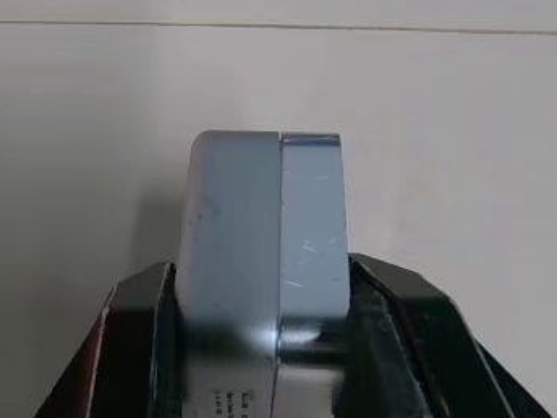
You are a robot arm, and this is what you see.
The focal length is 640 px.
Q1. Checking: how far is the spot at pixel x=301, y=350 from my camera right now? Give it in centimeters. No need to be exact. Spell it out.
A1. eight centimetres

Q2. How far from the camera would you say the spot at pixel x=293, y=282 is? Give it in centimeters. No need to be exact. Spell it out.
A2. eight centimetres

Q3. How far do you reckon the spot at pixel x=4, y=143 is from the spot at pixel x=293, y=282? Give it in centimeters. No need to be exact. Spell it out.
A3. ten centimetres

Q4. Which lies at the greater depth: the spot at pixel x=203, y=221 or the spot at pixel x=4, y=143?
A4. the spot at pixel x=4, y=143

